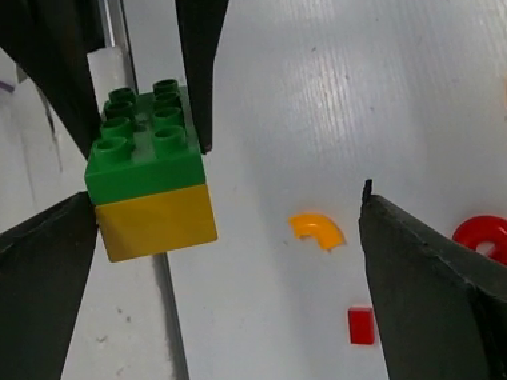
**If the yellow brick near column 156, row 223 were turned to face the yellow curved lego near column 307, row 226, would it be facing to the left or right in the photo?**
right

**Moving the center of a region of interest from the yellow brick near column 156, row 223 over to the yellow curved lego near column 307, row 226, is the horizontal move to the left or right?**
right

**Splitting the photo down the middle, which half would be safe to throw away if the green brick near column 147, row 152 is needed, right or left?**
right

